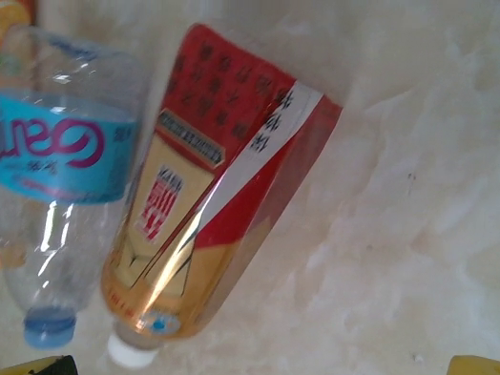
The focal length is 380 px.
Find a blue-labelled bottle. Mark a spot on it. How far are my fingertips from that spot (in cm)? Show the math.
Where the fingertips would meet: pixel (262, 374), depth: about 9.3 cm
Blue-labelled bottle: pixel (72, 94), depth: about 18.6 cm
Forward = object depth - fingertip depth = 18.6 - 9.3 = 9.3 cm
Right of the fingertips: about -9.5 cm
Down from the fingertips: about -10.4 cm
Total distance = sqrt(forward^2 + right^2 + down^2) = sqrt(9.3^2 + (-9.5)^2 + (-10.4)^2) = 16.9 cm
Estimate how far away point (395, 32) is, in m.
0.170
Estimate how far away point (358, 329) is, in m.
0.196
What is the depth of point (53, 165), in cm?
19.0
